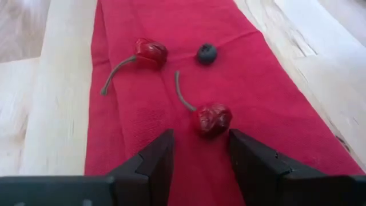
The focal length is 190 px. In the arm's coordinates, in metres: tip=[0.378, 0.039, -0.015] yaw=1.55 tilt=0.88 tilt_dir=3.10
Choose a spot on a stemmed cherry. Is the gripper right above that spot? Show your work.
Stemmed cherry: pixel (211, 119)
Going straight down, the gripper lands at: (201, 135)
Gap right in the image: about 0.005 m
Gap up in the image: about 0.006 m
Image right, in the arm's axes = (cos(yaw), sin(yaw)) = (cos(1.55), sin(1.55)) = (0.021, 1.000)
Image up, in the arm's axes = (-sin(yaw), cos(yaw)) = (-1.000, 0.021)
Move = gap right * image right + gap up * image up = 0.005 * (0.021, 1.000) + 0.006 * (-1.000, 0.021) = (-0.006, 0.005) m
Target = tip + move = (0.378, 0.039) + (-0.006, 0.005) = (0.372, 0.044) m
Length of the move = sqrt((-0.006)^2 + 0.005^2) = 0.008 m
Lined up (within 0.02 m)? 0.008 < 0.02, so yes
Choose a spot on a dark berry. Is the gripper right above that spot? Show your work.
Dark berry: pixel (206, 54)
Going straight down, the gripper lands at: (201, 135)
Gap right in the image: about 0.006 m
Gap up in the image: about 0.059 m
Image right, in the arm's axes = (cos(yaw), sin(yaw)) = (cos(1.55), sin(1.55)) = (0.021, 1.000)
Image up, in the arm's axes = (-sin(yaw), cos(yaw)) = (-1.000, 0.021)
Move = gap right * image right + gap up * image up = 0.006 * (0.021, 1.000) + 0.059 * (-1.000, 0.021) = (-0.059, 0.007) m
Target = tip + move = (0.378, 0.039) + (-0.059, 0.007) = (0.319, 0.046) m
Length of the move = sqrt((-0.059)^2 + 0.007^2) = 0.059 m
Lined up (within 0.02 m)? 0.059 >= 0.02, so no
